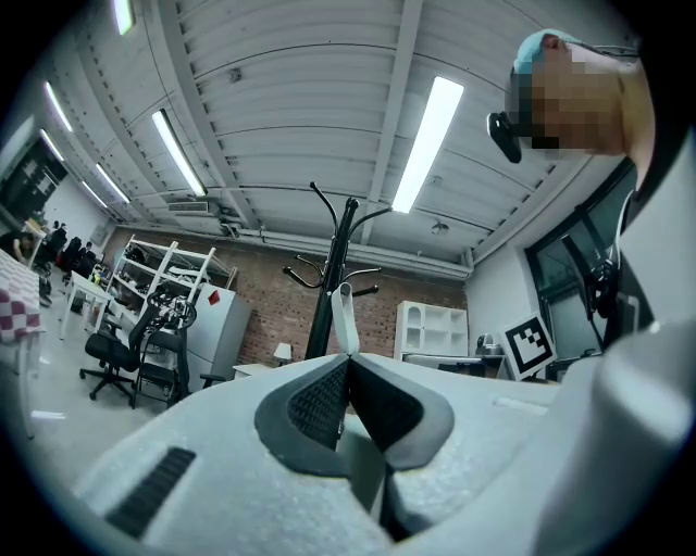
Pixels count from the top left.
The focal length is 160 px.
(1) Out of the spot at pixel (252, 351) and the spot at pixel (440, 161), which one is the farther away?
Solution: The spot at pixel (252, 351).
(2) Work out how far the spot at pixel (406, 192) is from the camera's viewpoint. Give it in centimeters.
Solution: 135 cm.
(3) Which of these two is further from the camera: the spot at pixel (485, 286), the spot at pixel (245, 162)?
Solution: The spot at pixel (485, 286).
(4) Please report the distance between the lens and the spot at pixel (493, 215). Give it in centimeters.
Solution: 167 cm.
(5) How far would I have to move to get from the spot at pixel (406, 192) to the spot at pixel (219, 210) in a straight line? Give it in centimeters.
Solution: 290 cm.
